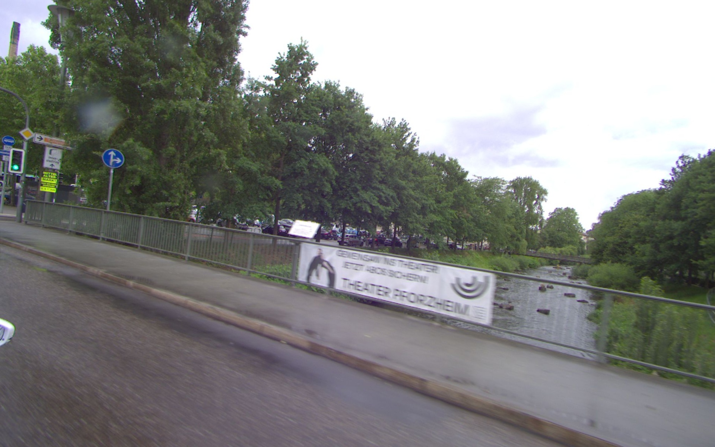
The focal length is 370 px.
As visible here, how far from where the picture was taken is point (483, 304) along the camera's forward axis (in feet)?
19.3

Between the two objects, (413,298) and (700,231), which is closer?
(413,298)

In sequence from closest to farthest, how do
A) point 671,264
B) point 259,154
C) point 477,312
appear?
point 477,312, point 259,154, point 671,264

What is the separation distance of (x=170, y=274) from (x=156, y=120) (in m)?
13.2

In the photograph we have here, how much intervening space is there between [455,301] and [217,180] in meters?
23.2

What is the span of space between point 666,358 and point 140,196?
2464 cm

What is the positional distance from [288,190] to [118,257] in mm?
17367

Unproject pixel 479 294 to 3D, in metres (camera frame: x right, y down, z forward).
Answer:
(1.93, 0.93, 5.89)

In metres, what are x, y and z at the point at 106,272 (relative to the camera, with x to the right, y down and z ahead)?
(-5.08, 0.75, 7.38)

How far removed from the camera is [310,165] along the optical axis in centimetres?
3022

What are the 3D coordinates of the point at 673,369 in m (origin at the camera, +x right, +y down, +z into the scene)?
(12.09, 5.02, 14.11)

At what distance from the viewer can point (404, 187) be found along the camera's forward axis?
36295 millimetres

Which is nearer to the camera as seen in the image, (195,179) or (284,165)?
(195,179)

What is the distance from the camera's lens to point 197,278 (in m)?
7.93

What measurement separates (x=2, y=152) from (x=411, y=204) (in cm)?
3423

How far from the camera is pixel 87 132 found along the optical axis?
15.4 metres

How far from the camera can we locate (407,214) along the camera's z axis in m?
42.0

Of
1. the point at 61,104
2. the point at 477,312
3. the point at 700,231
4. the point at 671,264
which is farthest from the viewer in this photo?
the point at 671,264

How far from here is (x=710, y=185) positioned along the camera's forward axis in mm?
27691

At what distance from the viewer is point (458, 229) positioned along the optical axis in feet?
202

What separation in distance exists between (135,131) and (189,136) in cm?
320

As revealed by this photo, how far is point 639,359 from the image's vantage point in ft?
52.1

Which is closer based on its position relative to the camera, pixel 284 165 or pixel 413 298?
pixel 413 298
